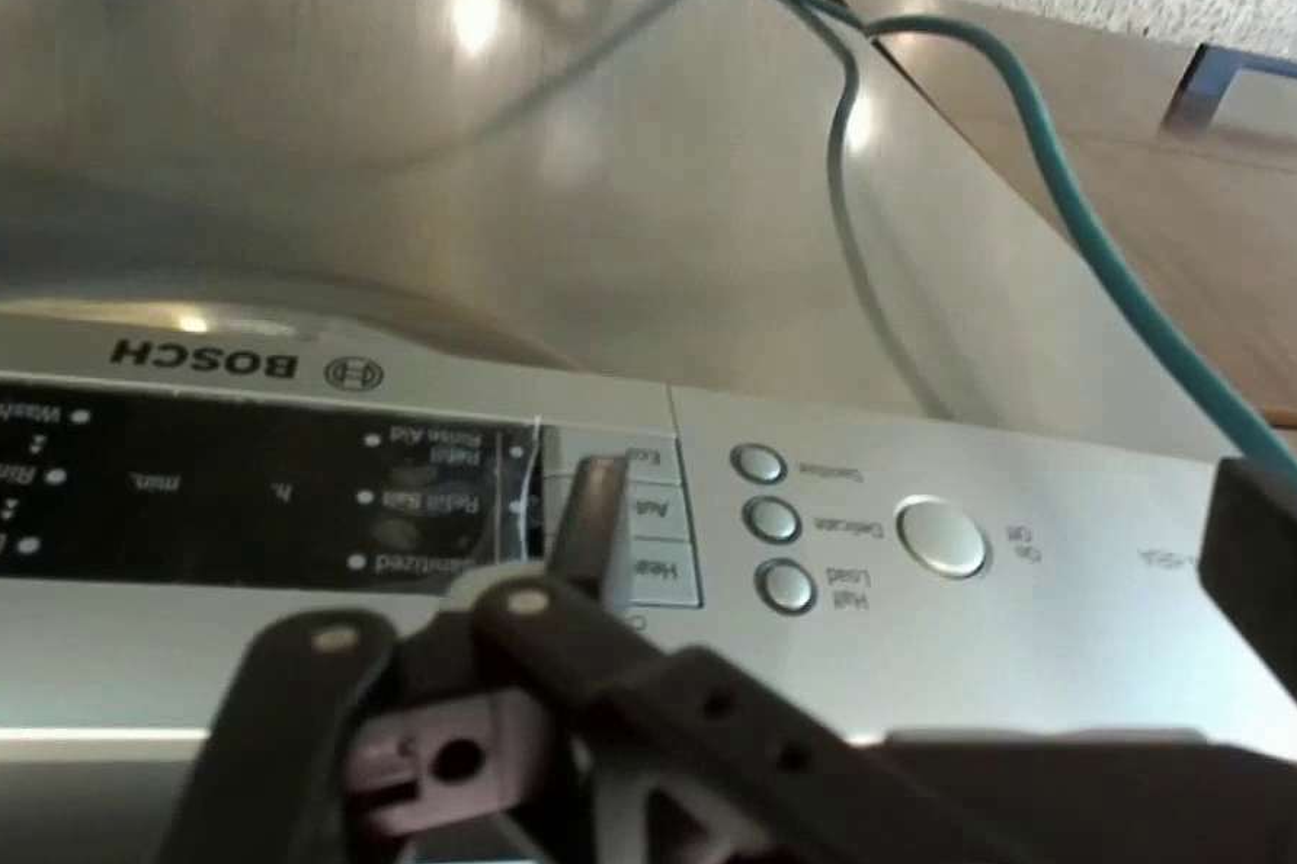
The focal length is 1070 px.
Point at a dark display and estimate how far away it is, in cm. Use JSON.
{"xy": [169, 477], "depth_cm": 19.4}
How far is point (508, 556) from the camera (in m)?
0.20
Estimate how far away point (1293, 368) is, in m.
0.42
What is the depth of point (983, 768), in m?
0.09
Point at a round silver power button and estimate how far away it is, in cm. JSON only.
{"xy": [941, 536], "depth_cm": 23.8}
